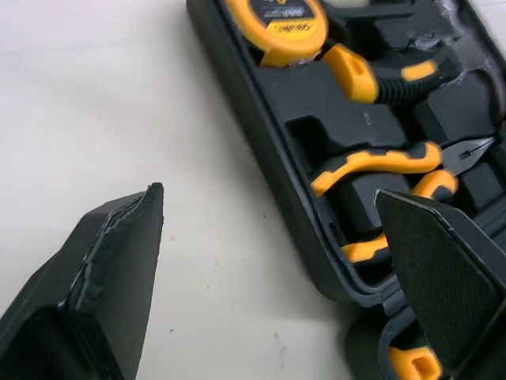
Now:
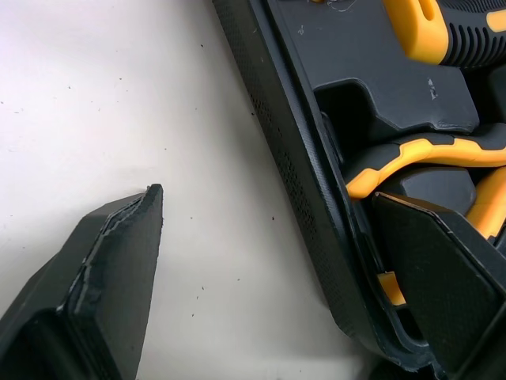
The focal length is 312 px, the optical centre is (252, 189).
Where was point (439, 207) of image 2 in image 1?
on the gripper
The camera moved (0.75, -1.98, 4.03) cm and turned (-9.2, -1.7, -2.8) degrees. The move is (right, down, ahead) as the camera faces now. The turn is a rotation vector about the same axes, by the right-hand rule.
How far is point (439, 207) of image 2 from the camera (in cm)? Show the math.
Match in image 1: it moves with the camera, so can't triangulate
Depth ≈ 7.6 cm
